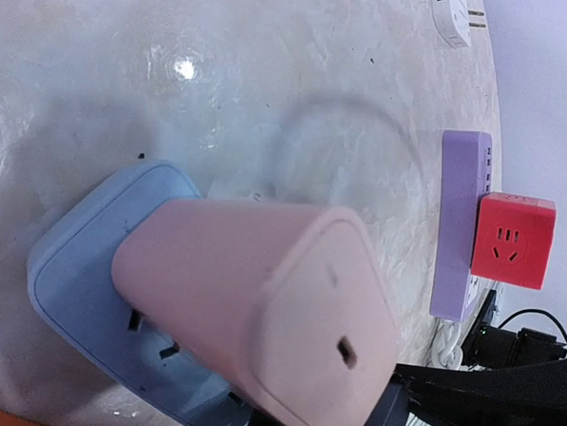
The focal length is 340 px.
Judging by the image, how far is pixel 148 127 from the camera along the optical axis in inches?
3.53

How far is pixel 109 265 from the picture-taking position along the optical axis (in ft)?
0.202

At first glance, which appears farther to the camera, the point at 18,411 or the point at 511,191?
the point at 511,191

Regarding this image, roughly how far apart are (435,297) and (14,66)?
0.299 meters

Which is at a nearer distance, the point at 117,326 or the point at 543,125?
the point at 117,326

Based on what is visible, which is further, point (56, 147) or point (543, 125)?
point (543, 125)

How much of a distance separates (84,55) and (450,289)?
279 millimetres

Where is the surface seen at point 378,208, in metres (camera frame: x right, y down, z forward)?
(0.052, -0.002, 0.179)

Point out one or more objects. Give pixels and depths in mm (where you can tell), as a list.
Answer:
- red cube adapter (512, 239): 199 mm
- blue-grey socket strip (69, 280): 56 mm
- pink plug (259, 309)
- purple strip (461, 204): 232 mm

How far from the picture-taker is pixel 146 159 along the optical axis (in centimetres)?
9.1

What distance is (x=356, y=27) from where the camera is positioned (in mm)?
149

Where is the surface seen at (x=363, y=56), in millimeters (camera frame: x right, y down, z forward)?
(41, -79, 155)

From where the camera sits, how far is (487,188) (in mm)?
249

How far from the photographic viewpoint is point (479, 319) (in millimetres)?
424

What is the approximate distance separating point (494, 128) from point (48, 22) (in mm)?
460

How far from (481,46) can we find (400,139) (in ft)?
0.877

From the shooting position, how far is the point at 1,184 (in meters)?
0.063

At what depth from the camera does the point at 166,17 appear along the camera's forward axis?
0.284ft
